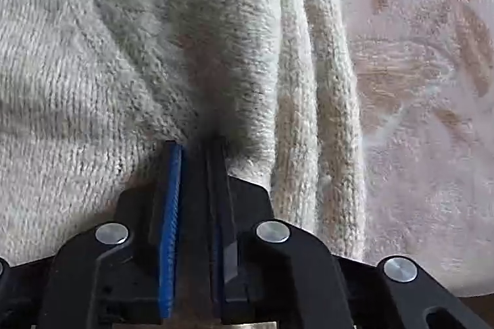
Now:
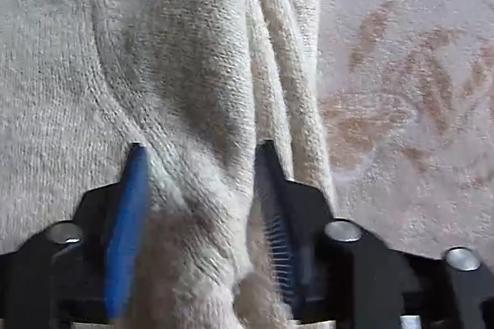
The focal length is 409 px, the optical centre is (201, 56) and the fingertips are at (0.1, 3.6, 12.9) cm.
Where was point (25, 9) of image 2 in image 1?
out of view
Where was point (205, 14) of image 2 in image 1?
out of view
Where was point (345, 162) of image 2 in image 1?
[367, 122]
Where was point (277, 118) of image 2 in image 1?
[302, 58]
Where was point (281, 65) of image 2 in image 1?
out of view
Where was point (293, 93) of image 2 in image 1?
[320, 28]
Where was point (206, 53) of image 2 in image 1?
out of view
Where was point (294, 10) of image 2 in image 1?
out of view
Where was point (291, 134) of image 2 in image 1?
[317, 80]
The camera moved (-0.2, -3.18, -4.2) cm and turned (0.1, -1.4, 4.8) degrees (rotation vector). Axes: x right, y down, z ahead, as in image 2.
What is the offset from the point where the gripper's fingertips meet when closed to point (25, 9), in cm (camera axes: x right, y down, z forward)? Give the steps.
Match in image 1: out of view, so can't triangulate
Depth ≈ 19.6 cm
Right of the camera ≈ -9.1 cm
Down from the camera ≈ -2.4 cm
Offset = (right, down, depth) − fingertips = (-9.1, -2.4, 19.6) − (0.1, 3.6, 12.9) = (-9.2, -6.0, 6.7) cm
Between the fingers? no
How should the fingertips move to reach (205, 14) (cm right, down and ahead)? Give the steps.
Match in image 1: out of view, so can't triangulate
Depth ≈ 16.4 cm
Right of the camera = (x − centre x) × depth / focal length = (205 − 201) × 16.4 / 409 = 0.2 cm
Down from the camera = (y − centre y) × depth / focal length = (14 − 56) × 16.4 / 409 = -1.7 cm
Offset = (right, down, depth) − fingertips = (0.2, -1.7, 16.4) − (0.1, 3.6, 12.9) = (0.1, -5.3, 3.5) cm
Between the fingers? no
